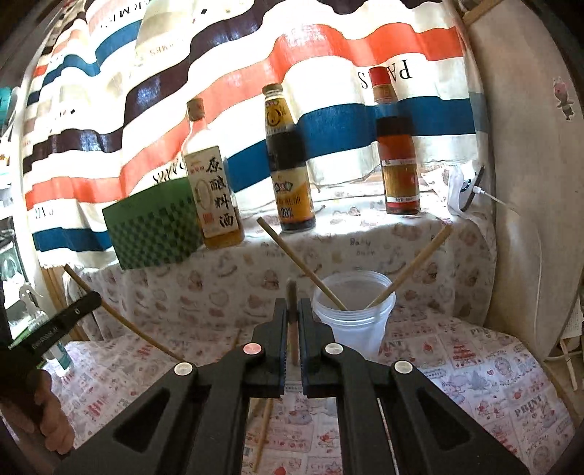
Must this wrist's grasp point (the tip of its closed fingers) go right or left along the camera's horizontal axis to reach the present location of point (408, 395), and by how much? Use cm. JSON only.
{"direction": "right", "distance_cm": 3.2}

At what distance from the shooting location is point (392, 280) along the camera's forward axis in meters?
0.320

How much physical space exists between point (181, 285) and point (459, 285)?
1.622 feet

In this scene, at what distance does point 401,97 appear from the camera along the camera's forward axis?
26.5 centimetres

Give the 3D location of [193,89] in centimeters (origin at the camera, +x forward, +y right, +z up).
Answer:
(29.8, -17.6, 28.0)

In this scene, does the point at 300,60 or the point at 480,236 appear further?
the point at 480,236

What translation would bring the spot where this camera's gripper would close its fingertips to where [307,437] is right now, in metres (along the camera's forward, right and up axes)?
(0.037, 0.014, -0.158)

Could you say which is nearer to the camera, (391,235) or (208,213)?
(391,235)

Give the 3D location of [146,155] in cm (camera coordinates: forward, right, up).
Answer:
(36.2, -29.9, 18.7)

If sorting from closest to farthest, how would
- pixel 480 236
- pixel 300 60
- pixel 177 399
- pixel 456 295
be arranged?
pixel 177 399 < pixel 300 60 < pixel 480 236 < pixel 456 295

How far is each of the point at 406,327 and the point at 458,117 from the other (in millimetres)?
357

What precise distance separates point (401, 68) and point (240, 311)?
0.486 meters

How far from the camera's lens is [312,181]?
32.3cm

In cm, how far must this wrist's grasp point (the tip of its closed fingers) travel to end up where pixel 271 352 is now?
5.5

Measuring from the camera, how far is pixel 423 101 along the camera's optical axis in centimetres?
24.3

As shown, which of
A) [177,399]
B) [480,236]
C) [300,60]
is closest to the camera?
[177,399]

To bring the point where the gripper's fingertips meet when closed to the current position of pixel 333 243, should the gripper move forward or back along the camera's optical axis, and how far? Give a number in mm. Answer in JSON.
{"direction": "forward", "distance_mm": 186}

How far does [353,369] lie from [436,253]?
0.319 m

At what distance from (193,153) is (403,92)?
34.2 centimetres

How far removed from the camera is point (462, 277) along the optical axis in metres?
0.305

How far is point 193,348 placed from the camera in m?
0.331

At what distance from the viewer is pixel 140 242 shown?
324mm

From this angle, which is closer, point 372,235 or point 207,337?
point 372,235

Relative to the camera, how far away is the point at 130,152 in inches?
13.31

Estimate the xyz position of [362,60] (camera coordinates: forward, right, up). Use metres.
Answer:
(0.273, 0.122, 0.322)

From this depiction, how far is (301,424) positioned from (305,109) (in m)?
0.383

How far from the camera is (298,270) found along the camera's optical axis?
33.3 cm
